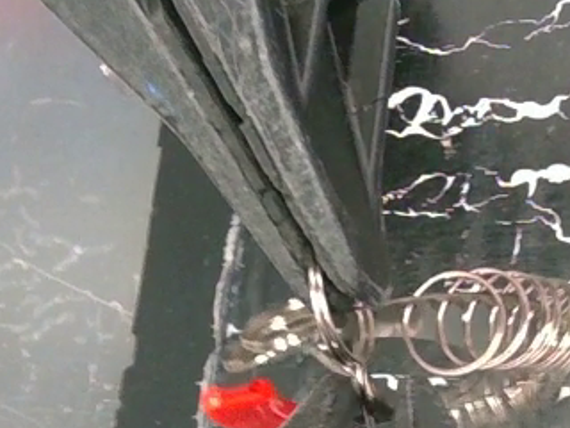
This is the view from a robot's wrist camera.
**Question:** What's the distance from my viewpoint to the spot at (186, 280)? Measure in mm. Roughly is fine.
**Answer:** 410

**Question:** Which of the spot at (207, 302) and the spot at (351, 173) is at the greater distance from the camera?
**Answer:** spot at (207, 302)

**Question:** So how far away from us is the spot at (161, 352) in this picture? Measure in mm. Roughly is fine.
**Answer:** 402

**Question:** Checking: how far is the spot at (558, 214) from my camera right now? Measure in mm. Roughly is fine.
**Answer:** 326

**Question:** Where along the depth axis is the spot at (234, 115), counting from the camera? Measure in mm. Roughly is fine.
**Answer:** 136

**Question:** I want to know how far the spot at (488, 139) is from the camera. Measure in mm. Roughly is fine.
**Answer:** 355

